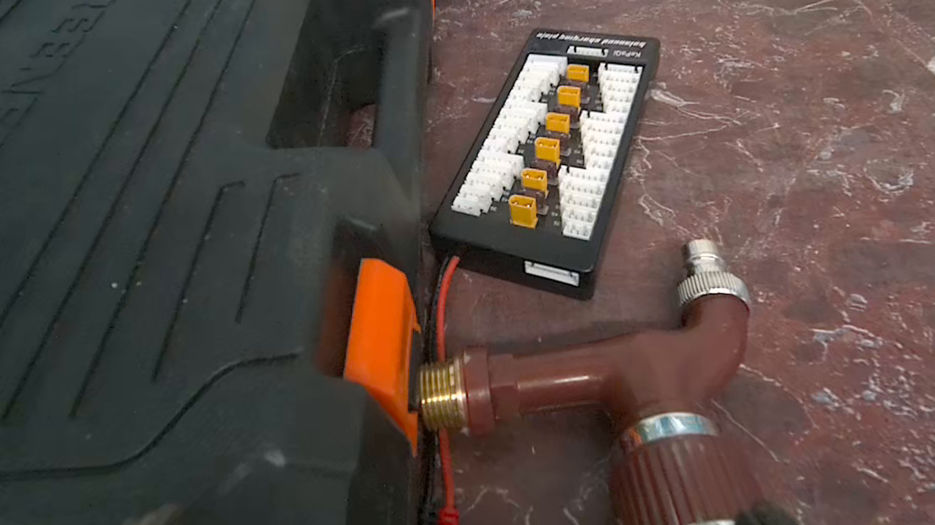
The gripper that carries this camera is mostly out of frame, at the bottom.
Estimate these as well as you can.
What is the remaining forward travel for the fingers to reach the brown nozzle located at (x=653, y=376)?
approx. 65 mm
What is the remaining forward travel for the fingers to reach the connector board located at (x=529, y=203)?
approx. 140 mm
Checking alignment with the brown nozzle located at (x=653, y=376): does the arm go left or right?
right
can u tell if the connector board located at (x=529, y=203) is left or right of gripper
right
